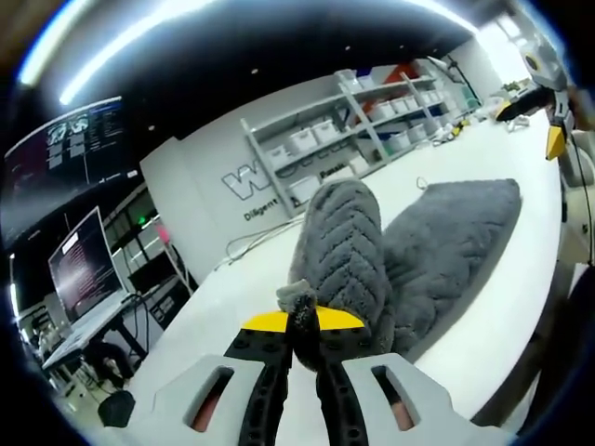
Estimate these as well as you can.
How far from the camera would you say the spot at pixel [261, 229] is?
280.9 cm
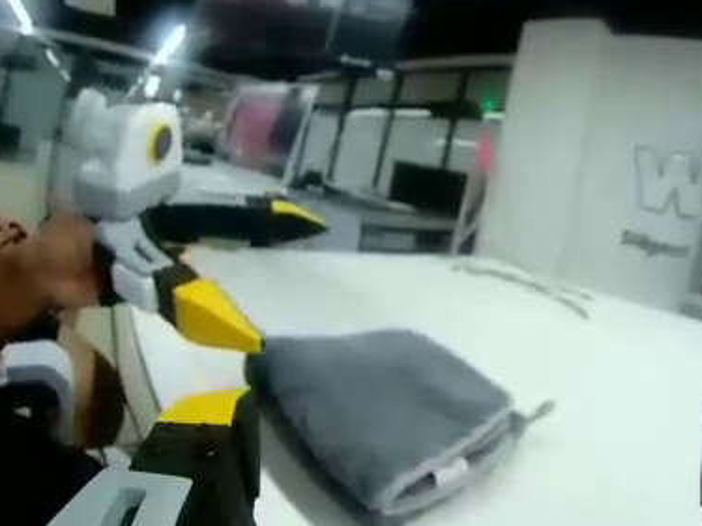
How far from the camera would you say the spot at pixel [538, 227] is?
263.4 cm
